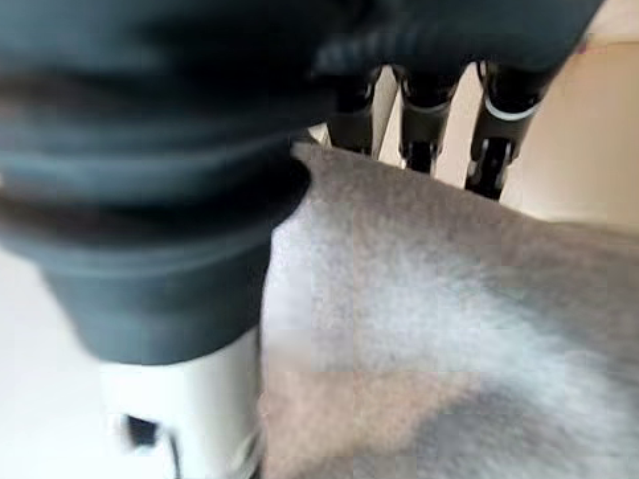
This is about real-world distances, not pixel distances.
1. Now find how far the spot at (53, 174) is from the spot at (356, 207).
It comes to 0.075 meters.
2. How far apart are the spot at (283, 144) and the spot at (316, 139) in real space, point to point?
About 0.083 meters apart.
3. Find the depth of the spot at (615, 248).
About 0.104 meters.
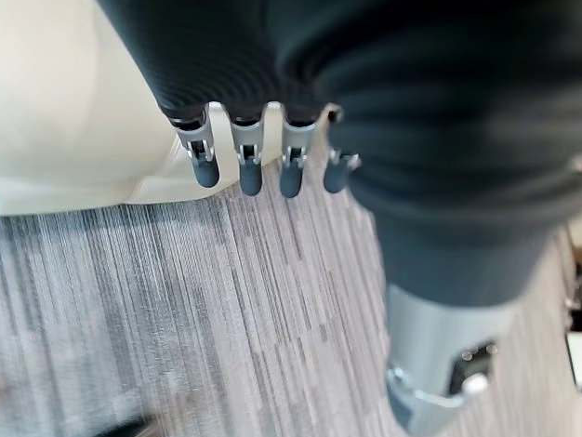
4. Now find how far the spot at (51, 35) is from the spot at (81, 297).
It comes to 0.445 meters.
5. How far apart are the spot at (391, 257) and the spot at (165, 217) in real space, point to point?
About 0.674 meters apart.
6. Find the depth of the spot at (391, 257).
About 0.062 meters.
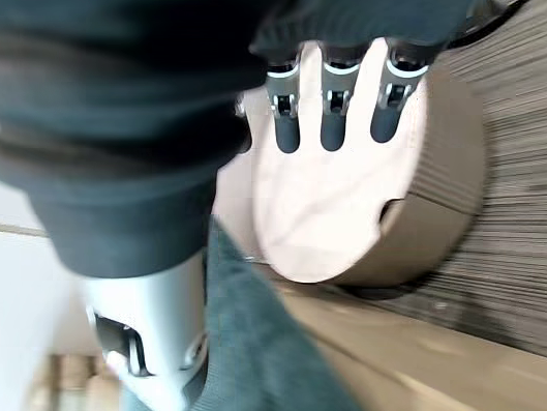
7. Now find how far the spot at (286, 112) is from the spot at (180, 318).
It comes to 0.135 meters.
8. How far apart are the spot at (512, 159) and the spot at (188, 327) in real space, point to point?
About 0.787 meters apart.
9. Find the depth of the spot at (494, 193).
About 0.677 meters.
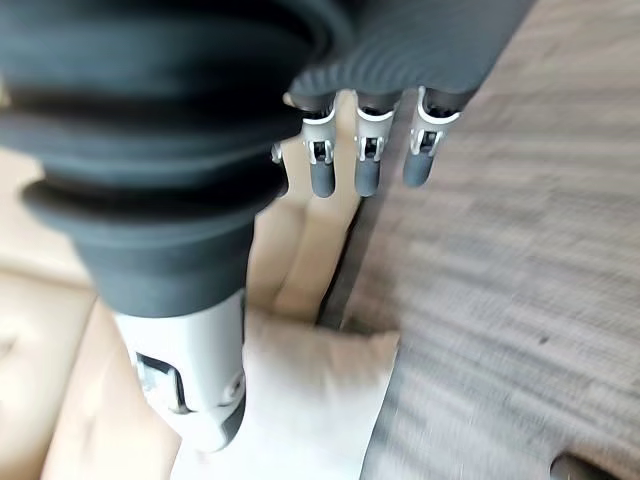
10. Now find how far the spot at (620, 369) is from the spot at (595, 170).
It comes to 0.326 meters.
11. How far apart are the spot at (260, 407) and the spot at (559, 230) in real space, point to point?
About 0.596 meters apart.
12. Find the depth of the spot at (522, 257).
About 0.581 meters.
